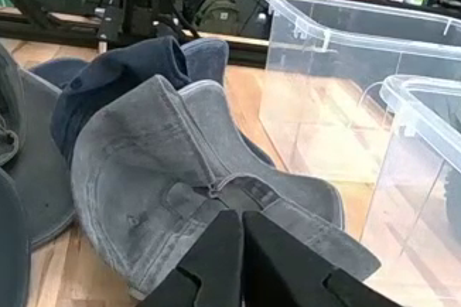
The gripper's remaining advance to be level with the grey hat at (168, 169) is 19.7 cm.
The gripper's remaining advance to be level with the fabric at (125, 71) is 23.1 cm.
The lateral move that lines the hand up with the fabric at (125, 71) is 6.7 cm to the left.
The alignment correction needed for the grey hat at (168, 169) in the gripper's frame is 3.5 cm to the left and 6.9 cm down.
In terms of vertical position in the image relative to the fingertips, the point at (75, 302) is further down.
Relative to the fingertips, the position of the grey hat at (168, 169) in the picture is higher.
